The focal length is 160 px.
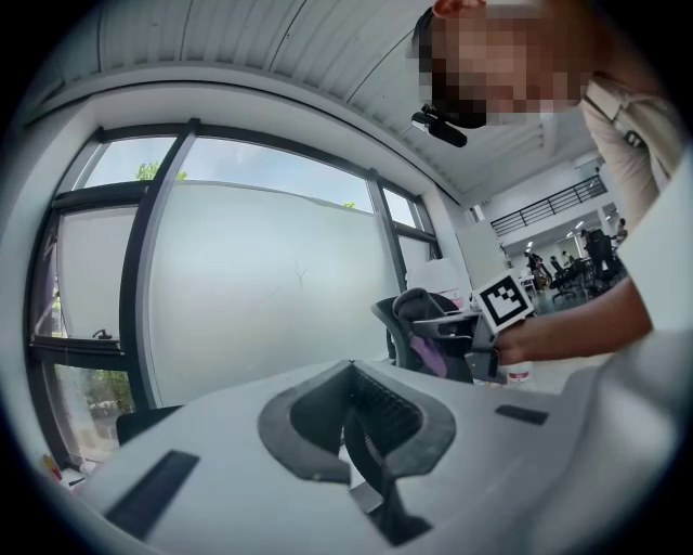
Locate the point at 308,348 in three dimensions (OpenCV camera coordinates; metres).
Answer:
(-0.230, 0.408, 0.877)

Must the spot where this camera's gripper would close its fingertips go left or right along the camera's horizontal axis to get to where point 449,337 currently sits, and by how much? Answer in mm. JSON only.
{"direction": "right", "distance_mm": 153}

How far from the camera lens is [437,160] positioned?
5.923ft

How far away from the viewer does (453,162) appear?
1.806 metres

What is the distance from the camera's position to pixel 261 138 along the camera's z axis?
0.977 meters

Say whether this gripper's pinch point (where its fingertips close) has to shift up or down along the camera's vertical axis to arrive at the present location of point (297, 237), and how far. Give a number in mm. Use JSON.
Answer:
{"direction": "up", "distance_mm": 304}

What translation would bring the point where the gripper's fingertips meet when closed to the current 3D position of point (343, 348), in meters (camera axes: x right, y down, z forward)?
(-0.037, 0.406, 0.892)

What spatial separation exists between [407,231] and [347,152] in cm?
99.7

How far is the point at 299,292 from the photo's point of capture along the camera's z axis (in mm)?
928

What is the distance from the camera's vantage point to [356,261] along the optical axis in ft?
4.024

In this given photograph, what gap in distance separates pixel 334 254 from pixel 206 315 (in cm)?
84.1

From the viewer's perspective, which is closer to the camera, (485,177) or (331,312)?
(331,312)

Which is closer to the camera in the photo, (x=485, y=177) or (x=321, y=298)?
(x=321, y=298)

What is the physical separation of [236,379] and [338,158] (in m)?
1.873

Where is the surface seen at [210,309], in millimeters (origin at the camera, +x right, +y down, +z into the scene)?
(-665, 156, 645)

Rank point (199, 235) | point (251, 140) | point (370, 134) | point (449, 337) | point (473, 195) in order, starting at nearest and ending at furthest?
1. point (449, 337)
2. point (199, 235)
3. point (251, 140)
4. point (370, 134)
5. point (473, 195)

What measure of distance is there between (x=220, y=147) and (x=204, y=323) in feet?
4.022

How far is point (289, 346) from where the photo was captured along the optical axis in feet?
2.699

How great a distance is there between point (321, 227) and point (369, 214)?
55.5 cm

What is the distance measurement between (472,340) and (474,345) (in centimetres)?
1.1

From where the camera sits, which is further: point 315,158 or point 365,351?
point 315,158

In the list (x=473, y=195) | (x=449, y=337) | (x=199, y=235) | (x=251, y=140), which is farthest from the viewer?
(x=473, y=195)

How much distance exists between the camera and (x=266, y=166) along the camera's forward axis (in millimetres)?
1019

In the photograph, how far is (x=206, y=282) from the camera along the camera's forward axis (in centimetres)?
65.8

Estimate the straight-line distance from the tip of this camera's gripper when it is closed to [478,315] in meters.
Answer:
0.193

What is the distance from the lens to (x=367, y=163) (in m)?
1.486

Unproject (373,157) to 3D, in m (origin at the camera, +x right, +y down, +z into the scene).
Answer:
(0.250, -1.208, 1.422)
